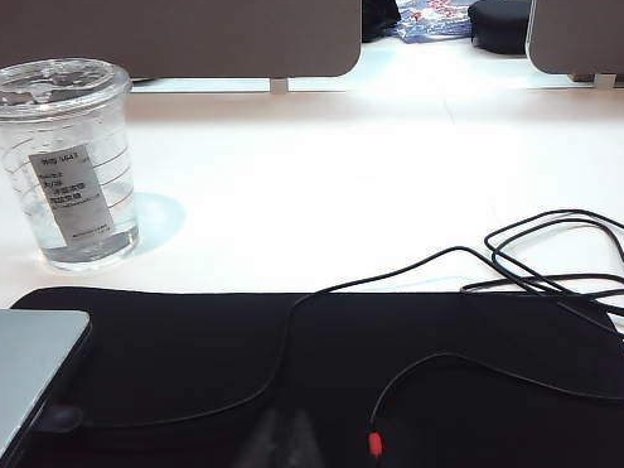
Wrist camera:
Using depth, how far is point 294,453 from point 504,442? Looks like 3.7 inches.
Is point 504,442 more than 6 inches from where the picture was taken? Answer yes or no. yes
Could you work out the distance between point 343,53 and point 182,351? It comes to 18.2 inches.
In this image, which is closer: point 294,453 or point 343,53? That would be point 294,453.
Which has the larger depth value, point 310,309 or point 460,121? Point 460,121 is more distant.
How far does the camera sit from point 130,63? 27.3 inches or so.
Camera distance of point 182,351? Roughly 12.5 inches.
